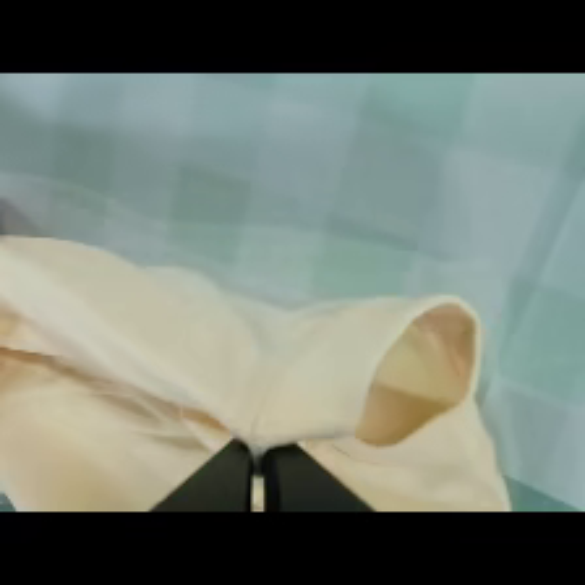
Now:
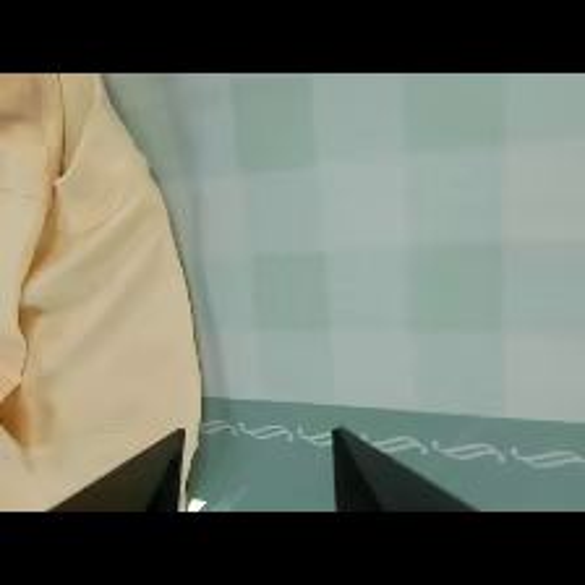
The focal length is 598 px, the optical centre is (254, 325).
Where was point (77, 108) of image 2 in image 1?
out of view
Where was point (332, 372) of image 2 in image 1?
out of view
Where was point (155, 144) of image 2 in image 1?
out of view
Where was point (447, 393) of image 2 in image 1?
out of view
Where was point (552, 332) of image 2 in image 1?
out of view
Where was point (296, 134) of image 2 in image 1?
out of view
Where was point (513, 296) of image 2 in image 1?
out of view
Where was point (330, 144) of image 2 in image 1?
out of view
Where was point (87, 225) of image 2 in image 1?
out of view
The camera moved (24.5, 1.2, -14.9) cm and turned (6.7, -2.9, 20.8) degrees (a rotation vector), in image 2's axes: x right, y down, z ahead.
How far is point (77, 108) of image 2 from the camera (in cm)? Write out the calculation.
Same point in image 1: out of view, so can't triangulate
Estimated depth ≈ 32.2 cm
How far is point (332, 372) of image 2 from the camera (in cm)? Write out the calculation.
Same point in image 1: out of view, so can't triangulate
Estimated depth ≈ 30.8 cm
